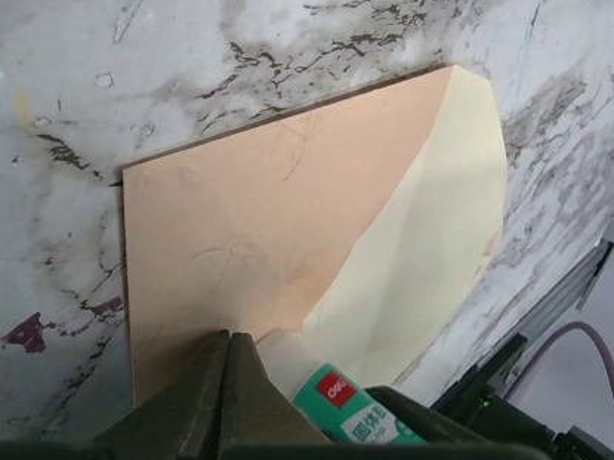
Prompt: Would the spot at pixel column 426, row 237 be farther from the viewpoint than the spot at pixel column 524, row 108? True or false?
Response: false

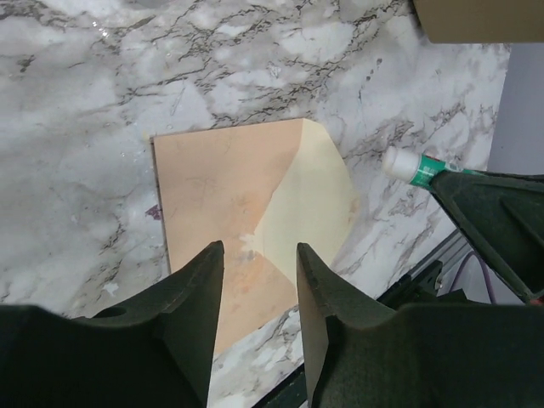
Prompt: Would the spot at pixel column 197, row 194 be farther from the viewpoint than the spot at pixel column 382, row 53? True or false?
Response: false

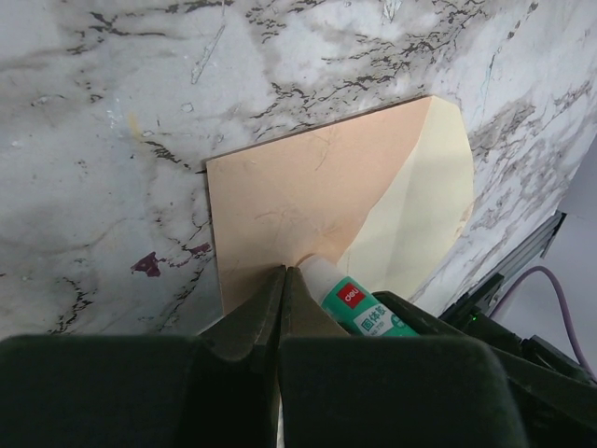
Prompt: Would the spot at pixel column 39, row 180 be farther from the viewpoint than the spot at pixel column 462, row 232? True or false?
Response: false

